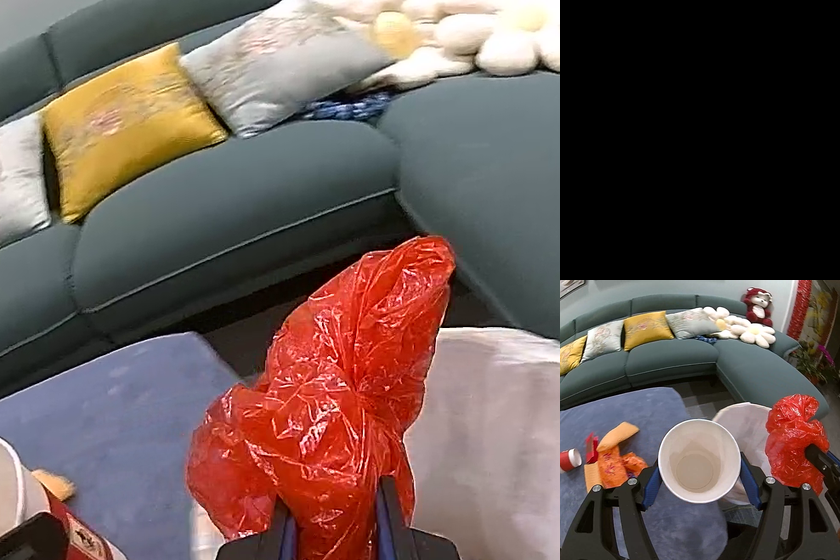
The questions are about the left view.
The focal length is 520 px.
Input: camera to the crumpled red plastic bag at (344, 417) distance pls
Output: Approximately 12.4 centimetres.
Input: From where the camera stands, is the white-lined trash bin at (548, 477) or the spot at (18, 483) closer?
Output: The closer one is the spot at (18, 483).
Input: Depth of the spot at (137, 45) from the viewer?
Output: Maybe 142.8 centimetres.
